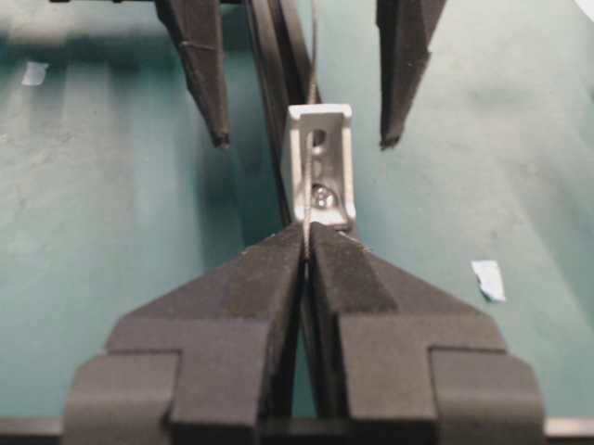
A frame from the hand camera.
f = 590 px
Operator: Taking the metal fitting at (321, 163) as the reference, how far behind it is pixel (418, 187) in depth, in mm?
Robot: Just about 61 millimeters.
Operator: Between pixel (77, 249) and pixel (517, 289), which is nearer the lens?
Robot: Pixel (517, 289), by the look of it.
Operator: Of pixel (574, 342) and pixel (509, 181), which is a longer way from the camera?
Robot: Pixel (509, 181) is further away.
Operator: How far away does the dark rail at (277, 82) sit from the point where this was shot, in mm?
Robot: Roughly 229 millimeters from the viewpoint.
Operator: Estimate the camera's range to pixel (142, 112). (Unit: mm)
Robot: It's about 263 millimeters away.
